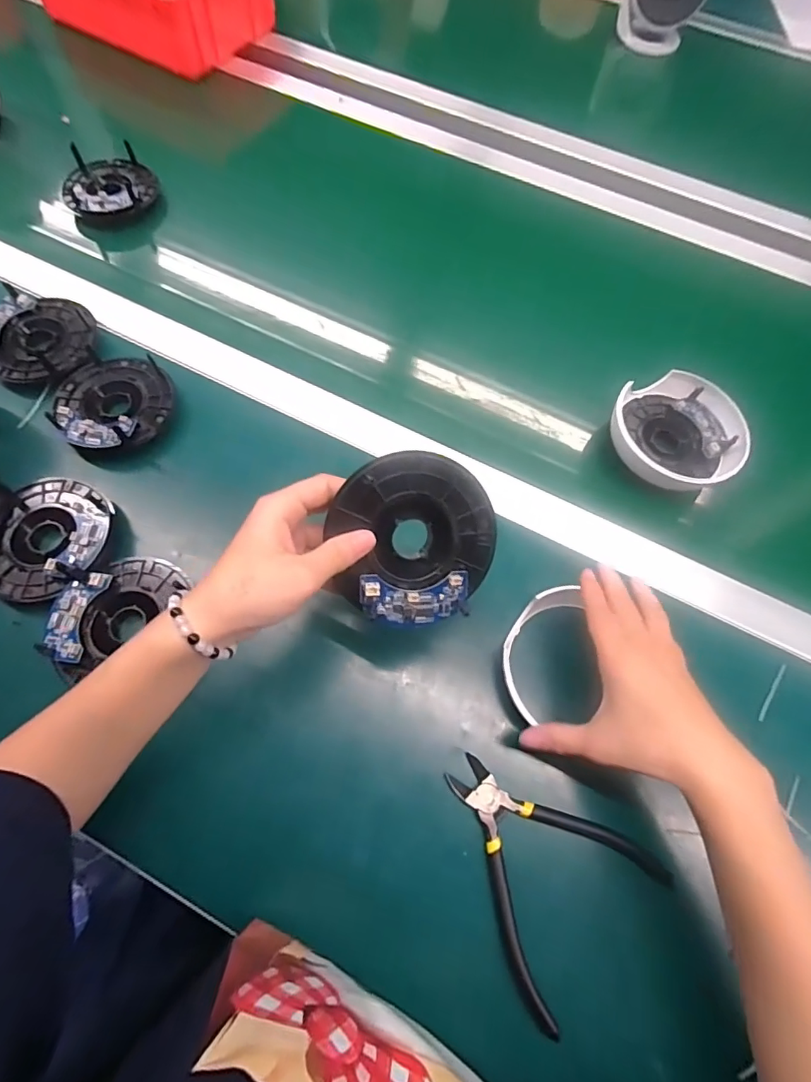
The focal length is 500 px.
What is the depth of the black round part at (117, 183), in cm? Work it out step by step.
Edges: (61, 187), (160, 187)
Physical size across the line of sight ≈ 11.2 cm
Apparent size = 160 − 61 = 99 px
Depth = focal length × physical size / apparent size = 500 × 11.2 / 99 = 56.6 cm
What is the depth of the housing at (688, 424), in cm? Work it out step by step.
Edges: (609, 429), (749, 429)
Physical size across the line of sight ≈ 13.1 cm
Apparent size = 749 − 609 = 140 px
Depth = focal length × physical size / apparent size = 500 × 13.1 / 140 = 46.8 cm
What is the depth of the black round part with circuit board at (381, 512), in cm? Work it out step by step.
Edges: (412, 450), (412, 625)
Physical size across the line of sight ≈ 10.6 cm
Apparent size = 625 − 450 = 175 px
Depth = focal length × physical size / apparent size = 500 × 10.6 / 175 = 30.3 cm
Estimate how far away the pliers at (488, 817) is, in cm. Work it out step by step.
Edges: (467, 753), (556, 1039)
Physical size across the line of sight ≈ 20.0 cm
Apparent size = √((556 − 467)² + (1039 − 753)²) = 300 px
Depth = focal length × physical size / apparent size = 500 × 20.0 / 300 = 33.3 cm
